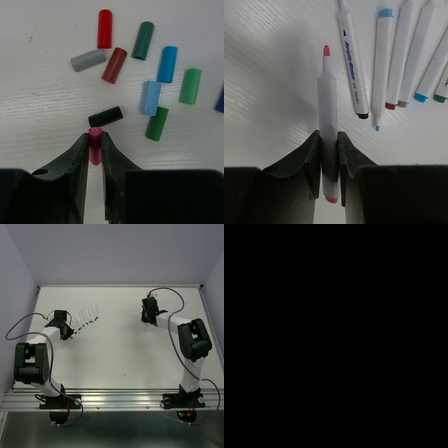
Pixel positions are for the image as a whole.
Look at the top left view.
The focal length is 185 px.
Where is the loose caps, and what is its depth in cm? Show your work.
Location: (152, 97)
Endpoints: (148, 115), (154, 81)
Size in the image = √((154 − 148)² + (115 − 81)²) = 35 px
Actual size ≈ 3.1 cm
Depth = focal length × actual size ÷ size in the image = 185 × 3.1 ÷ 35 = 16.4 cm
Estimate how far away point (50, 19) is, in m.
0.168
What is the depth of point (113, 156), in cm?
9.4
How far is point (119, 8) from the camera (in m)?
0.164
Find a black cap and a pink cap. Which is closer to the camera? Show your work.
Black cap: at (105, 115), depth ≈ 16.6 cm
Pink cap: at (94, 133), depth ≈ 14.5 cm
Depths: 14.5 < 16.6
Closer: pink cap
